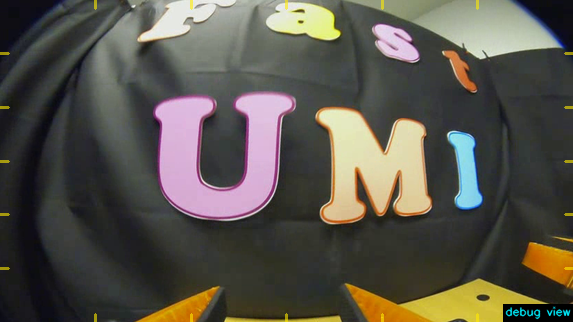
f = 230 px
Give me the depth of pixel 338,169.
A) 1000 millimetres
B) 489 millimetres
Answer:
B
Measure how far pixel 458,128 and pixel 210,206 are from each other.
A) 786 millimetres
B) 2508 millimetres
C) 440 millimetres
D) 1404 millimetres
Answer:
A
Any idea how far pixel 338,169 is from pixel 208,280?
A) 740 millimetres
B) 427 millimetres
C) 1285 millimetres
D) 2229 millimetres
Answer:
B
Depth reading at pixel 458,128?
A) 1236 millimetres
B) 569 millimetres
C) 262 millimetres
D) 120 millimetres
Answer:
B
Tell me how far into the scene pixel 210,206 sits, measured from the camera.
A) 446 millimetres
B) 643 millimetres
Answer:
A
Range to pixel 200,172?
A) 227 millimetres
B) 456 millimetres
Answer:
B
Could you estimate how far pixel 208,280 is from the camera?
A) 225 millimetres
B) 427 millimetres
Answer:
B
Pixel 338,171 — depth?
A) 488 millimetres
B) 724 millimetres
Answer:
A
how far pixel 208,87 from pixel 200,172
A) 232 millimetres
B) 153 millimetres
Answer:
A
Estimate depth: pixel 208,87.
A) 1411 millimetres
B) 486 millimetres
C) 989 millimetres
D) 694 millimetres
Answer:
B
